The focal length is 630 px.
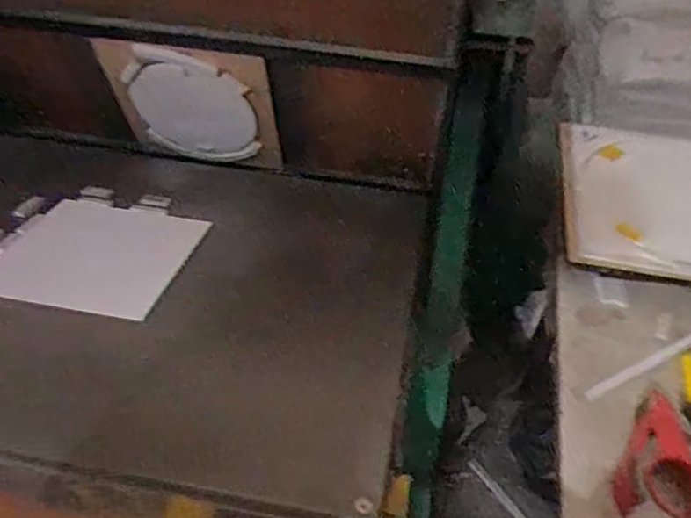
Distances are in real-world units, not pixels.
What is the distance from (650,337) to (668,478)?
0.900ft

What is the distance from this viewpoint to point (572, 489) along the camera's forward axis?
0.789m

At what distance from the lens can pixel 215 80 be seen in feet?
3.635

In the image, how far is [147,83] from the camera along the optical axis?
1148mm

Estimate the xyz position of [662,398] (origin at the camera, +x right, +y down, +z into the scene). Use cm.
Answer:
(42.8, 18.8, 84.9)

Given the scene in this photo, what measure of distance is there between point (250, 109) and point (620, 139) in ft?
2.272

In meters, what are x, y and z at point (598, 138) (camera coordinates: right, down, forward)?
(0.470, -0.225, 1.170)

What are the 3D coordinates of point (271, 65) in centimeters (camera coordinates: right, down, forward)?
(-12.5, -32.7, 105.9)

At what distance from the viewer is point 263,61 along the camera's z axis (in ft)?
3.517

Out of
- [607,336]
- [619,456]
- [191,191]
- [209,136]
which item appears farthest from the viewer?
[209,136]

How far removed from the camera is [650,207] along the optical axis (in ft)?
3.527

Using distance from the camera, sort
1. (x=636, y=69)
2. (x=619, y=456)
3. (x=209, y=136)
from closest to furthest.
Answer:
1. (x=619, y=456)
2. (x=209, y=136)
3. (x=636, y=69)

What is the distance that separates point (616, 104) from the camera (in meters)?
1.711

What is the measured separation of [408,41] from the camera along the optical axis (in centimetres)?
98.9

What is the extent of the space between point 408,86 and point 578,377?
0.559 metres

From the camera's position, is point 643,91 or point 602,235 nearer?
point 602,235

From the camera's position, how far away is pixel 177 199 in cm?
112.0

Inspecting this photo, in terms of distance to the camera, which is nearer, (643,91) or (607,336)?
(607,336)

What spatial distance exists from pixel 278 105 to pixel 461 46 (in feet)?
1.107

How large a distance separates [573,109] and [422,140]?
0.722 metres

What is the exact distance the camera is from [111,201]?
1.059 metres

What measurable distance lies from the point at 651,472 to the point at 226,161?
925 millimetres

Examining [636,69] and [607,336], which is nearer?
[607,336]
